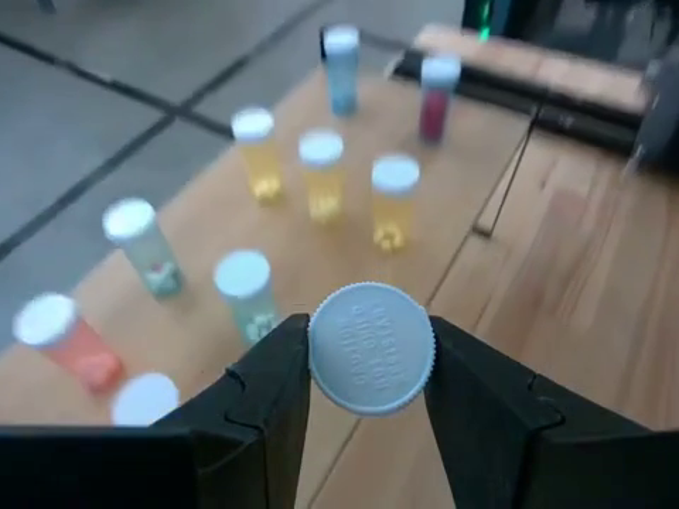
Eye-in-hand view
* **the spot at pixel (191, 47) observed depth (centimeters):** 232
* **the spot at pixel (375, 272) observed depth (centimeters):** 29
* **the spot at pixel (593, 280) observed depth (centimeters):** 45
* **the spot at pixel (553, 344) observed depth (centimeters):** 41
* **the spot at pixel (27, 191) observed depth (centimeters):** 175
* **the spot at pixel (183, 259) observed depth (centimeters):** 30
* **the spot at pixel (360, 98) distance from viewpoint (centimeters):** 39
